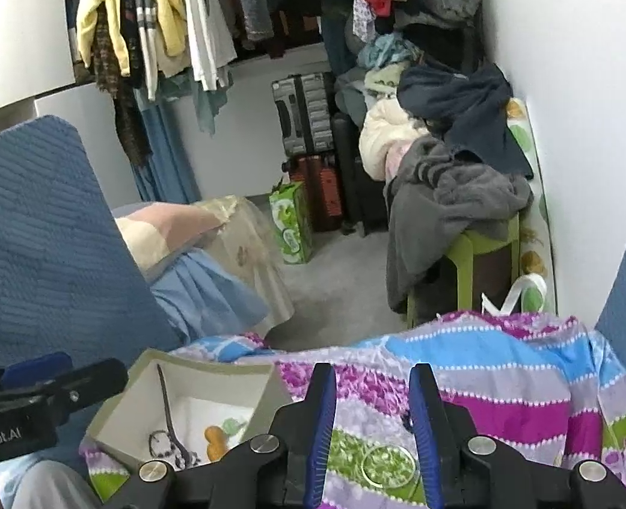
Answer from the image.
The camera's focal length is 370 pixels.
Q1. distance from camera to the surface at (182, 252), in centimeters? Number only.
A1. 76.8

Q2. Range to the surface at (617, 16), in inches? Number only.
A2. 12.7

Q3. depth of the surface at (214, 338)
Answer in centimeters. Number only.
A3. 66.3

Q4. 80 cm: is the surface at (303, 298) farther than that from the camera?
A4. Yep.

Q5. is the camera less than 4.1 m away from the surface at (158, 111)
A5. Yep.

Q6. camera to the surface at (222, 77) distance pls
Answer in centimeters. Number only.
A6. 158.2

